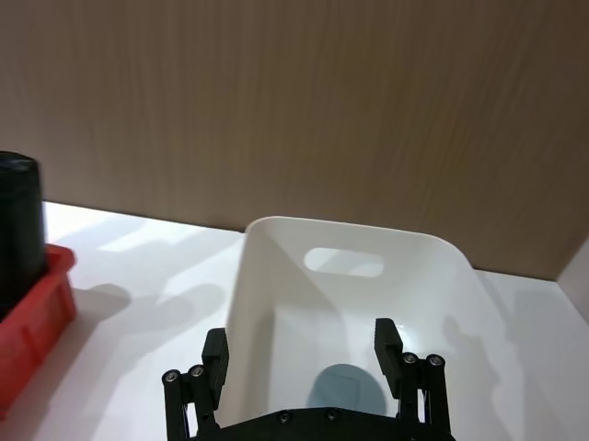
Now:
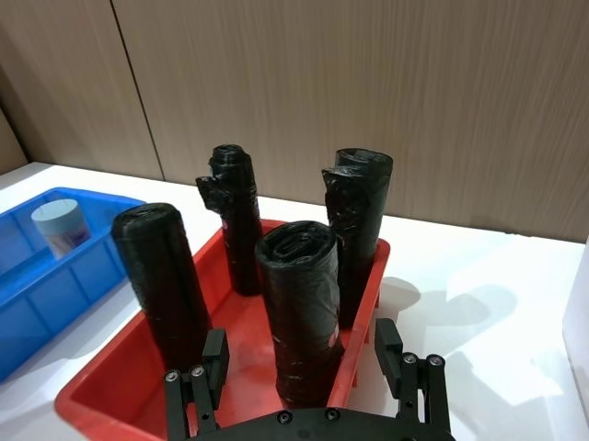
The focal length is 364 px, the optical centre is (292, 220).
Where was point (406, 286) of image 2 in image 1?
[118, 292]
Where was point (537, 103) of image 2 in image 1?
[245, 112]
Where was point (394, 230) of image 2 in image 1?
[130, 231]
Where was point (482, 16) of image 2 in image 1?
[184, 20]
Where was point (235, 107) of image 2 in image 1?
out of view
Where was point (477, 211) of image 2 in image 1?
[213, 211]
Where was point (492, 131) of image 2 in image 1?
[213, 135]
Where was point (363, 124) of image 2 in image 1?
[87, 116]
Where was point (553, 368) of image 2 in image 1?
hidden
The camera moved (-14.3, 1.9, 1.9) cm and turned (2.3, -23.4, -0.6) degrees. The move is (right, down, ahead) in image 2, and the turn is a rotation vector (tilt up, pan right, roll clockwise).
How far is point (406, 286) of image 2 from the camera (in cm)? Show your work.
Match in image 1: (118, 292)
Lens distortion: small
Corrected for the turn = (118, 292) rotated by (-2.3, 23.4, 0.6) degrees = (277, 299)
Parallax in x = 277 − 406 = -129 px
Pixels from centre = 277 − 292 = -15 px
Depth = (focal length × move right − pixels from centre × move ahead) / parallax = (364 × (-14.3) − (-15) × 1.9) / (-129) = (-5205.2 − (-28.5)) / (-129) = -5176.7 / (-129) = 40.1 cm
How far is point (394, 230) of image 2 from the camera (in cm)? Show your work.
Match in image 1: (130, 231)
Lens distortion: small
Corrected for the turn = (130, 231) rotated by (-2.3, 23.4, 0.6) degrees = (288, 243)
Parallax in x = 288 − 394 = -106 px
Pixels from centre = 288 − 292 = -4 px
Depth = (focal length × move right − pixels from centre × move ahead) / parallax = (364 × (-14.3) − (-4) × 1.9) / (-106) = (-5205.2 − (-7.6)) / (-106) = -5197.6 / (-106) = 49.0 cm
